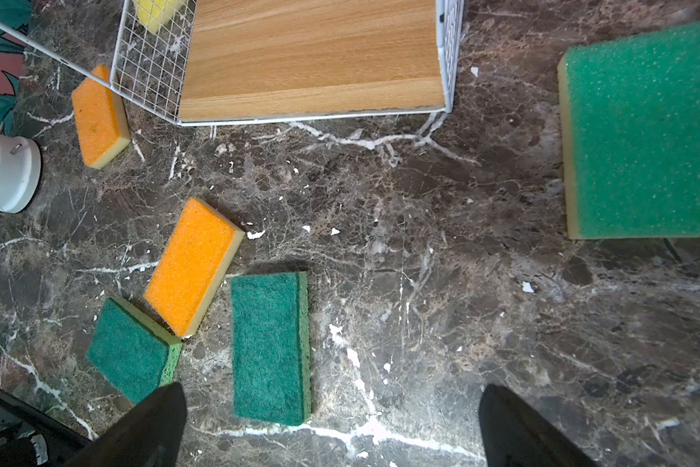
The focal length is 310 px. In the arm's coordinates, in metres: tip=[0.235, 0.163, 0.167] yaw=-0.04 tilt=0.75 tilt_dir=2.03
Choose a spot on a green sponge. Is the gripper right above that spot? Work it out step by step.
Green sponge: pixel (648, 135)
Where the gripper would land: (414, 332)
Error right in the picture ≈ 0.145 m
Error up in the picture ≈ 0.117 m
Picture right, in the arm's axes = (cos(yaw), sin(yaw)) = (cos(-0.04), sin(-0.04)) = (0.999, -0.040)
Picture up, in the arm's axes = (-sin(yaw), cos(yaw)) = (0.040, 0.999)
Move = error right × picture right + error up × picture up = 0.145 × (0.999, -0.040) + 0.117 × (0.040, 0.999) = (0.150, 0.111) m
Goal = tip + move = (0.235, 0.163) + (0.150, 0.111) = (0.385, 0.274) m
Distance to move = √(0.150² + 0.111²) = 0.187 m
Lined up (within 0.02 m)? 0.187 ≥ 0.02, so no
